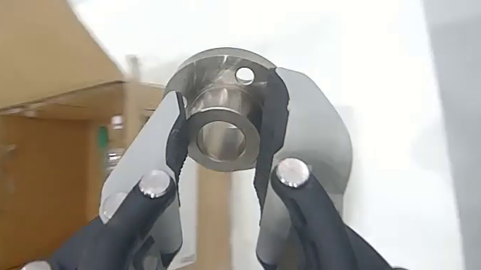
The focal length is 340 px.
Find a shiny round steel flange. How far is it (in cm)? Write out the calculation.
Location: (220, 82)
Edges: (203, 166), (225, 48)
Apparent size = sqrt((225 - 203)**2 + (166 - 48)**2) = 120 px
True size ~ 4.5 cm
Distance from the camera = focal length * true size / apparent size = 340 * 4.5 / 120 = 12.8 cm
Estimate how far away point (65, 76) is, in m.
0.348
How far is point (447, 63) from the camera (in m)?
0.818
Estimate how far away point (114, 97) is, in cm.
39.9
